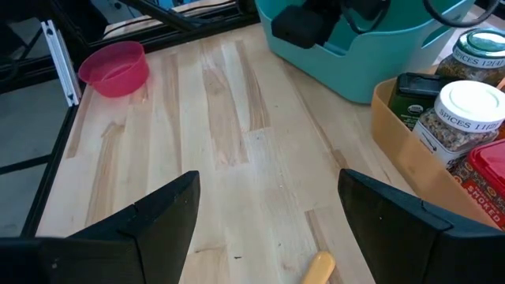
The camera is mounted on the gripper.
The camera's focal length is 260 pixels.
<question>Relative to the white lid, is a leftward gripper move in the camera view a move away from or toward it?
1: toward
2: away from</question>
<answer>2</answer>
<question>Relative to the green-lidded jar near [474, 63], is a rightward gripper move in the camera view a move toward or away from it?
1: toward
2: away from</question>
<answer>1</answer>
